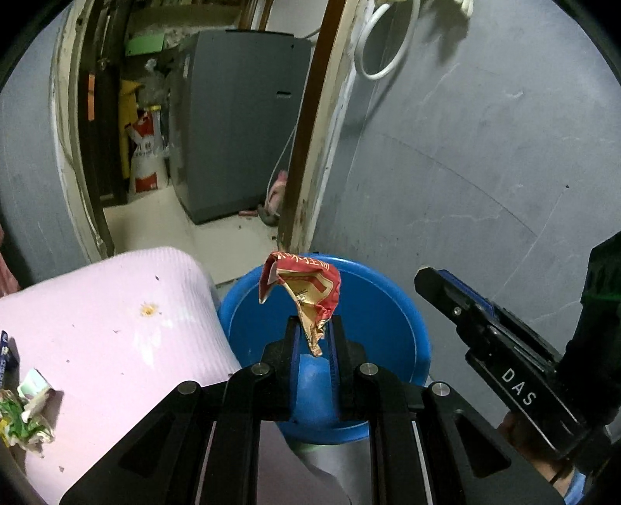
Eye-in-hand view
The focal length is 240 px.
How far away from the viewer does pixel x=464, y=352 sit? It's 561 millimetres away.
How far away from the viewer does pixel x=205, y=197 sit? It's 941 millimetres away.
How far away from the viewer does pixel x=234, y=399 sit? It's 61 millimetres away.
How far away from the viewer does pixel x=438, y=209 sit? It's 554 millimetres away.
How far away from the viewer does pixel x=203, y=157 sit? It's 807 millimetres away.
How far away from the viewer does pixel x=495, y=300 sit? It's 466 millimetres away.
